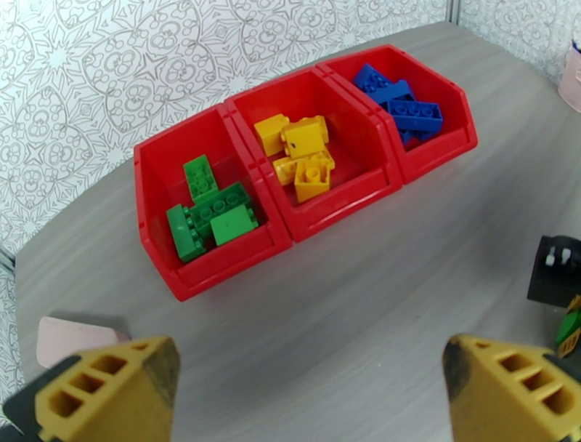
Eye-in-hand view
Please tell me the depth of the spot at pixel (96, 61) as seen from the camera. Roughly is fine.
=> about 308 millimeters
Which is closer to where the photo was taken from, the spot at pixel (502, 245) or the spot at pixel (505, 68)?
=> the spot at pixel (502, 245)
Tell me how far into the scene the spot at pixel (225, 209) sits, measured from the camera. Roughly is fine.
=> about 308 millimeters
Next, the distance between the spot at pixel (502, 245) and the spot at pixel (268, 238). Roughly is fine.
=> about 237 millimeters
